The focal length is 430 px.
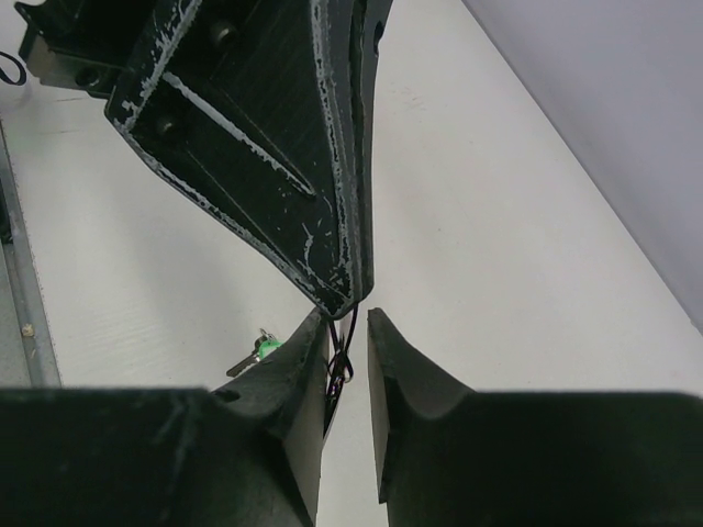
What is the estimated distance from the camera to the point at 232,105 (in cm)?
11.1

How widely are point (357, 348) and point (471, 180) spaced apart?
28.7 cm

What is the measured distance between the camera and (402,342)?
4.30 inches

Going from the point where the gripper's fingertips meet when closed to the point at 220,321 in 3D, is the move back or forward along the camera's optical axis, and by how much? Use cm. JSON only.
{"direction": "forward", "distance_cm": 23.2}

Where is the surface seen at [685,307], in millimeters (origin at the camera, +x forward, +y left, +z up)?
(580, -457, -57)

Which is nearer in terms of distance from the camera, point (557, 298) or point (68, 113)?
point (68, 113)

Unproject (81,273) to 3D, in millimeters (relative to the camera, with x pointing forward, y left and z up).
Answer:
(363, 232, -6)

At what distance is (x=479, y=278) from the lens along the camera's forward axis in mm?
492

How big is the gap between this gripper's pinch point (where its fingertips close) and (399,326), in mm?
292

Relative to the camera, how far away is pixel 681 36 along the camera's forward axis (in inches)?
20.67

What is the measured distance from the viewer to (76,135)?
417mm

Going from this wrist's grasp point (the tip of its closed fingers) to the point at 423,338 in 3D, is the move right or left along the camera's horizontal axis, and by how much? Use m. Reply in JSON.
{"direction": "right", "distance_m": 0.073}

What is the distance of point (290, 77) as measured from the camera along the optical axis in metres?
0.104

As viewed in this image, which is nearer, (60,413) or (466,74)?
(60,413)

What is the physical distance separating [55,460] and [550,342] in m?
0.521

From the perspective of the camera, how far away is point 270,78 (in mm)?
106

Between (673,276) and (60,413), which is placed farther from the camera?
(673,276)

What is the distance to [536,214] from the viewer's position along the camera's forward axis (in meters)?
0.569

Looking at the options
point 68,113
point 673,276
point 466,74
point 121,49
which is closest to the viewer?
point 121,49

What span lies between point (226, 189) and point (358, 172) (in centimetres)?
3.8

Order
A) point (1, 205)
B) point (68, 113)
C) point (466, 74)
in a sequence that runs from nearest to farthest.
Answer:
point (1, 205) < point (68, 113) < point (466, 74)

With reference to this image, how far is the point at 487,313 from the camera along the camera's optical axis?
0.474 m

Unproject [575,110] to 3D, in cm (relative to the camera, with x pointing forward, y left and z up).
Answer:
(66.1, -34.6, 24.4)

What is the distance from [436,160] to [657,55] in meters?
0.317

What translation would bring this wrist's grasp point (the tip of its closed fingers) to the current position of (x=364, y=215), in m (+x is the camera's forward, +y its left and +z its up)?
(-0.025, -0.005, 0.032)

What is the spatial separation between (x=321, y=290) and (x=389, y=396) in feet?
0.178
